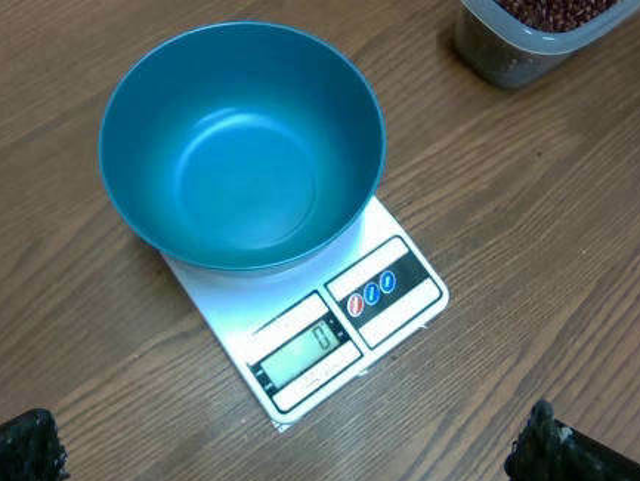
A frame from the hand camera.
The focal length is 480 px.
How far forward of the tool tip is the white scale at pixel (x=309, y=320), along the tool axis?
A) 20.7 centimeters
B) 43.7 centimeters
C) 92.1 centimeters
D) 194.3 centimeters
A)
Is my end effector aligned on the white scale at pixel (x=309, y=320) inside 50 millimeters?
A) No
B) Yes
A)
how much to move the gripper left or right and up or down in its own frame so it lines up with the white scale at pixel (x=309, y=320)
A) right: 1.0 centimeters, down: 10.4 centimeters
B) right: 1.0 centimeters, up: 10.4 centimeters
A)
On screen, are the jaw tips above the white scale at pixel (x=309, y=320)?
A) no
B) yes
A)
